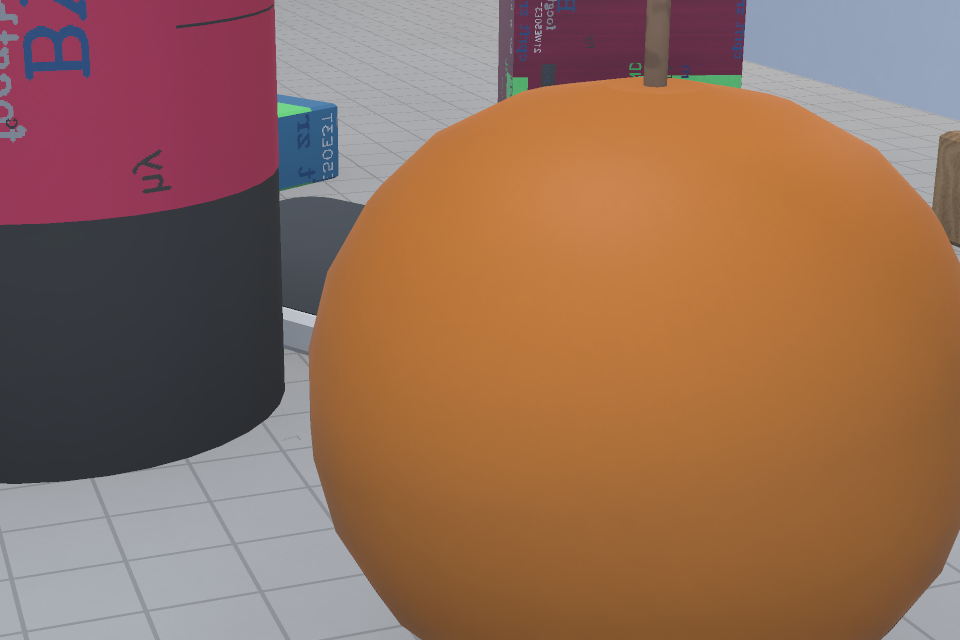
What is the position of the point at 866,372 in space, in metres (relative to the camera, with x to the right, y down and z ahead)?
(0.036, 0.005, 0.145)

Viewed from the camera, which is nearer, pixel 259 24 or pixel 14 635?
pixel 14 635

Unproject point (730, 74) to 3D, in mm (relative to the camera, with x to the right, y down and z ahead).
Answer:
(74, -73, 467)

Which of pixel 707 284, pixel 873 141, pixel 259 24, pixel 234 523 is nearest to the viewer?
pixel 707 284

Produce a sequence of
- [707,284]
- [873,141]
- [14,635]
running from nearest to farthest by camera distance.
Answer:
[707,284] < [14,635] < [873,141]

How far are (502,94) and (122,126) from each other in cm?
26.2

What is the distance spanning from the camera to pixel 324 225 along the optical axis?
0.351 meters

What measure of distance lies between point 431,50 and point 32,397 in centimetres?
44.8

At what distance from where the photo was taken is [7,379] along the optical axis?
231 millimetres

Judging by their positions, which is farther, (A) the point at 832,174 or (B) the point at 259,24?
(B) the point at 259,24

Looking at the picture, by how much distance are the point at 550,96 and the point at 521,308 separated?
0.032 m

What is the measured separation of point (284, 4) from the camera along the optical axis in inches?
31.74

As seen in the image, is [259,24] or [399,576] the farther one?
[259,24]

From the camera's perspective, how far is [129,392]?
23.7 centimetres

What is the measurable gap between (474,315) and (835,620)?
0.046 meters

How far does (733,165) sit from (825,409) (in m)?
0.025

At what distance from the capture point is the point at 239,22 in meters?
0.237

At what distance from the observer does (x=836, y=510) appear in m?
0.146

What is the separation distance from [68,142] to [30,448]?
47mm

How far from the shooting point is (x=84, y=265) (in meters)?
0.228

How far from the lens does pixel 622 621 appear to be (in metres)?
0.148

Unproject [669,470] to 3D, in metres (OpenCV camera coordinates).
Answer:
(0.017, 0.014, 0.141)

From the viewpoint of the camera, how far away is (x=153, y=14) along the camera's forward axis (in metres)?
0.223
